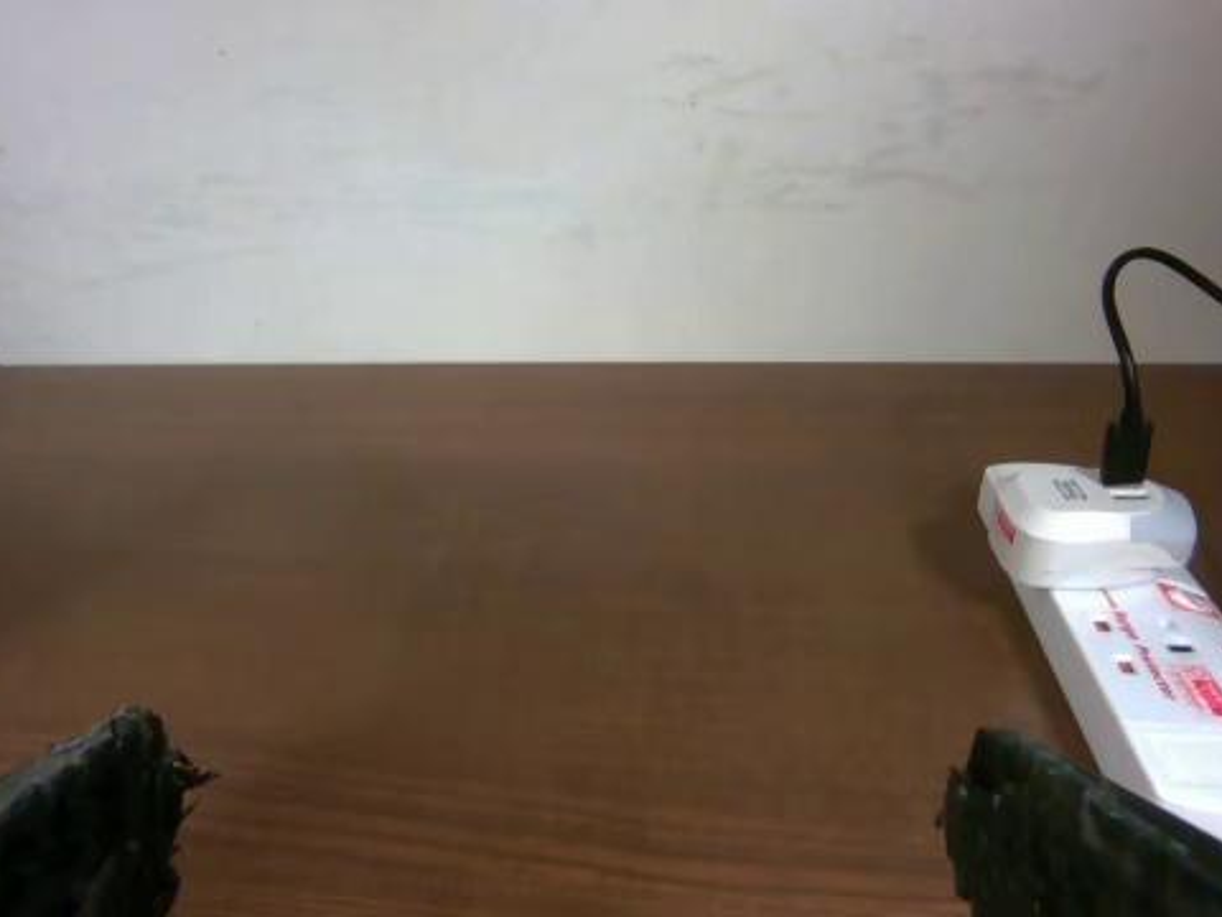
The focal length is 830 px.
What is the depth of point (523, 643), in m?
0.365
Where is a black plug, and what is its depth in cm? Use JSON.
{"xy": [1126, 449], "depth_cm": 33.2}
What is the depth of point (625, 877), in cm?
26.5
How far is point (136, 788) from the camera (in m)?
0.087
